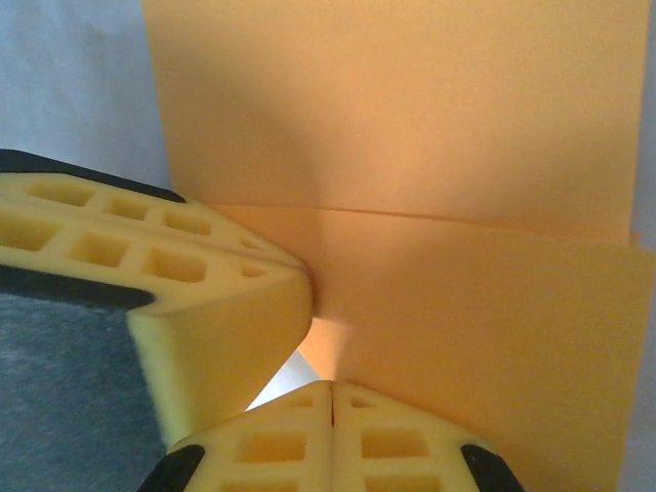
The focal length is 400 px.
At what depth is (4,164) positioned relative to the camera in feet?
0.259

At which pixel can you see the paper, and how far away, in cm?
[410,134], 7.0 cm

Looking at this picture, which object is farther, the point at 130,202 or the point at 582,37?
the point at 130,202

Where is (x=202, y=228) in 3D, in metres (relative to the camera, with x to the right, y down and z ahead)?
(-0.028, -0.005, 0.090)

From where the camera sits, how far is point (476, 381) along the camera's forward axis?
0.072 m

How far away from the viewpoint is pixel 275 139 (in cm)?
8.6

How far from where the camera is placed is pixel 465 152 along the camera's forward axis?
66mm

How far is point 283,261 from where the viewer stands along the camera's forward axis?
3.38 inches

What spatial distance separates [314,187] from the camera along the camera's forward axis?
8.4cm

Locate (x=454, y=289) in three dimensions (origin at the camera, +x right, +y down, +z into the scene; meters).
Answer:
(0.022, 0.007, 0.072)

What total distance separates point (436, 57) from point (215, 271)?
52 mm

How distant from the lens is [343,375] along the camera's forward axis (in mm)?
91

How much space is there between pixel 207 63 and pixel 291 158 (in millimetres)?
31

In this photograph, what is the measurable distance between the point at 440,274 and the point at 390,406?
1.07 inches

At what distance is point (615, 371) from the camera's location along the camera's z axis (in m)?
0.061

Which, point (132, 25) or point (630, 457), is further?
point (132, 25)

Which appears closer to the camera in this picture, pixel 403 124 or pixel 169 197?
pixel 403 124

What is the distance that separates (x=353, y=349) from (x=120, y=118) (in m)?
0.092
